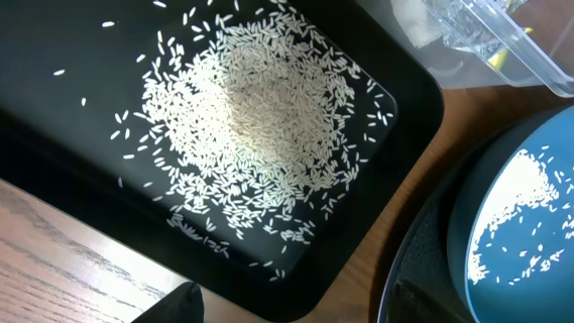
Operator: What's the approach-axis offset to the shallow black rectangular tray near (35,146) from the fingertips?
A: 4.8 centimeters
B: 18.2 centimeters
C: 7.4 centimeters
D: 11.6 centimeters
Robot: D: 11.6 centimeters
Operator: The shallow black rectangular tray near (35,146) on the left side of the tool?
A: Yes
B: No
Robot: A: Yes
